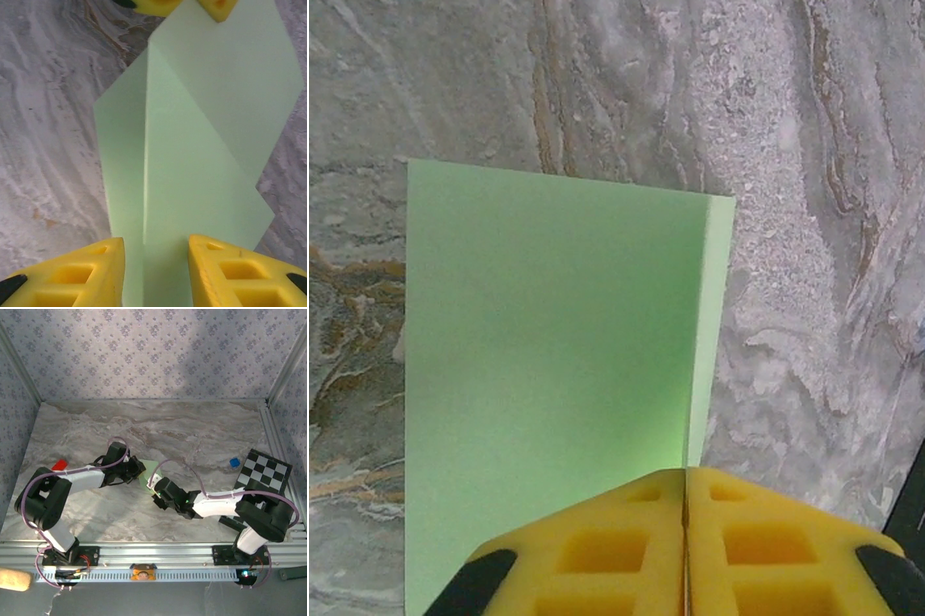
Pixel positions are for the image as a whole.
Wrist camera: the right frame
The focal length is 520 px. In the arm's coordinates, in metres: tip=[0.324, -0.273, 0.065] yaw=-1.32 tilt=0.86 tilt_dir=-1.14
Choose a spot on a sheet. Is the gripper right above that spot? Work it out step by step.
Sheet: pixel (537, 380)
Spot straight below the gripper: (531, 406)
Gap right in the image ≈ -0.011 m
Gap up in the image ≈ 0.019 m
Image right, in the arm's axes = (cos(yaw), sin(yaw)) = (cos(-1.32), sin(-1.32)) = (0.248, -0.969)
Image up, in the arm's axes = (-sin(yaw), cos(yaw)) = (0.969, 0.248)
Move = gap right × image right + gap up × image up = -0.011 × (0.248, -0.969) + 0.019 × (0.969, 0.248) = (0.016, 0.015) m
New position = tip + move = (0.324, -0.273) + (0.016, 0.015) = (0.340, -0.258) m
Distance to move = √(0.016² + 0.015²) = 0.022 m
Lined up (within 0.02 m)? 0.022 ≥ 0.02, so no
